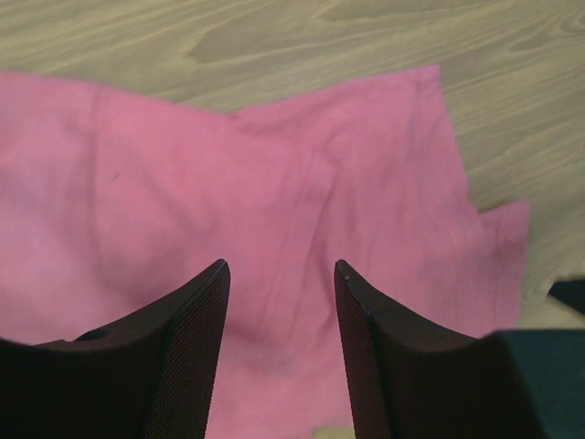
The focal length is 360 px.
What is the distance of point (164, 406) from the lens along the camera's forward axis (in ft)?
0.25

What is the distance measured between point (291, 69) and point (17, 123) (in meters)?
0.20

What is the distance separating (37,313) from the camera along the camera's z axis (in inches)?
9.65

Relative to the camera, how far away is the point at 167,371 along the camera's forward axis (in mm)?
78

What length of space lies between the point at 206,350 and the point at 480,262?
0.901 feet

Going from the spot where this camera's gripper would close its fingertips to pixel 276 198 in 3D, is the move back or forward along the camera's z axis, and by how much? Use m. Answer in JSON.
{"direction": "forward", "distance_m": 0.125}

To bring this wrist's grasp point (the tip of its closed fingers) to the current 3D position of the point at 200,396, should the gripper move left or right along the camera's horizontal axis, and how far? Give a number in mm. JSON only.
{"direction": "left", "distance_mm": 22}

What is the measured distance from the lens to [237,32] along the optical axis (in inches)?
10.61

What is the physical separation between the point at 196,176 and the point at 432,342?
0.741 feet

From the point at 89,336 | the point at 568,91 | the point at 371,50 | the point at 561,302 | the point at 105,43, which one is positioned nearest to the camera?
the point at 89,336

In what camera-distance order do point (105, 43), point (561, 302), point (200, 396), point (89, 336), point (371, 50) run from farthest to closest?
1. point (371, 50)
2. point (105, 43)
3. point (561, 302)
4. point (200, 396)
5. point (89, 336)

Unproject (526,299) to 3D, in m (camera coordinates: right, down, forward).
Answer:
(0.208, 0.067, 0.318)

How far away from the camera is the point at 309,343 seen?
280 mm

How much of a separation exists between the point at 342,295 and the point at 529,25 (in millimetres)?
341

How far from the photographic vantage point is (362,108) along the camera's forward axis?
287 mm

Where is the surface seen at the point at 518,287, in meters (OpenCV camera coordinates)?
(0.200, 0.056, 0.316)

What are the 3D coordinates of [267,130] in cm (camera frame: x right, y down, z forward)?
(-2.1, -7.2, 27.3)

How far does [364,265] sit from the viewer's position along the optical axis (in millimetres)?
288

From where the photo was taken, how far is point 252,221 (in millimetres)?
272

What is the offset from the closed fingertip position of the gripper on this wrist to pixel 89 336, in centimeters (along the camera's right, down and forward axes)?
(-3.8, 0.8, -7.4)

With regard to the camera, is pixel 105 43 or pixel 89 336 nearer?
pixel 89 336

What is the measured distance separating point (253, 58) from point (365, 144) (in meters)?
0.11

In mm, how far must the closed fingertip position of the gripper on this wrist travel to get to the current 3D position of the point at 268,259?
126

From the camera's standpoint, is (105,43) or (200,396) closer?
(200,396)

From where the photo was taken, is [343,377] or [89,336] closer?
[89,336]

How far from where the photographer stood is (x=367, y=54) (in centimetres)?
28.9
